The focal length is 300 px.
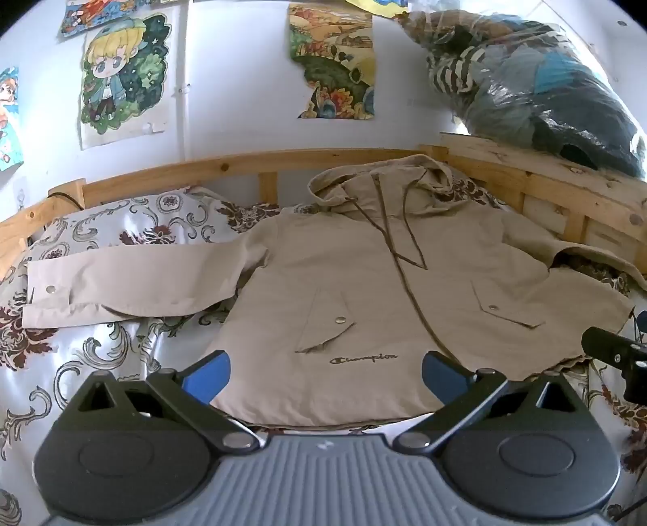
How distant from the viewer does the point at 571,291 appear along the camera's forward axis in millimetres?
365

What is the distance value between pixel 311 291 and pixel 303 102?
20.16 inches

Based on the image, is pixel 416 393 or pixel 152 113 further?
pixel 152 113

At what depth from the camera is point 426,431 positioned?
63 millimetres

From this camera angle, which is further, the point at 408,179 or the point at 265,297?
the point at 408,179

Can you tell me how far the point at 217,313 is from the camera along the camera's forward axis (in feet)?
1.437

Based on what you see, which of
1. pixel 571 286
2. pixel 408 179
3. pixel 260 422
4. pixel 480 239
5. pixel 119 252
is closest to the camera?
pixel 260 422

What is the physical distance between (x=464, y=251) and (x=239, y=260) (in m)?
0.416

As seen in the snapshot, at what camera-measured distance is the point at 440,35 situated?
0.483 metres

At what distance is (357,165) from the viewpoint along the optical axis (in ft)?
2.388

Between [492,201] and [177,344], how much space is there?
0.698 meters

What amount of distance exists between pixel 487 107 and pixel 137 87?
83.7 cm

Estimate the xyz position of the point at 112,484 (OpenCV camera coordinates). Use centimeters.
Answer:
(-4.3, 4.1, 3.8)

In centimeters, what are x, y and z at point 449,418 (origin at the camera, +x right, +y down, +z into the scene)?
(3.2, 3.6, 6.7)

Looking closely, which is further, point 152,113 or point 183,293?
point 152,113

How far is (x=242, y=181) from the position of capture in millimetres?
683

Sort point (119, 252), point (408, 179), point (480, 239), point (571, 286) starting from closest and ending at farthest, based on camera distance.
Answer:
point (571, 286)
point (119, 252)
point (480, 239)
point (408, 179)

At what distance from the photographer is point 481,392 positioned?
0.076m

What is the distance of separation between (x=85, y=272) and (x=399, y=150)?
790mm

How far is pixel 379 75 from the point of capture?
2.222 feet

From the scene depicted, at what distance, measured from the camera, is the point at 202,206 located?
63.4cm

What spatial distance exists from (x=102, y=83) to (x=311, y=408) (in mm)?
886

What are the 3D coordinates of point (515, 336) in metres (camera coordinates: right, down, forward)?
(0.261, 0.078, 0.350)
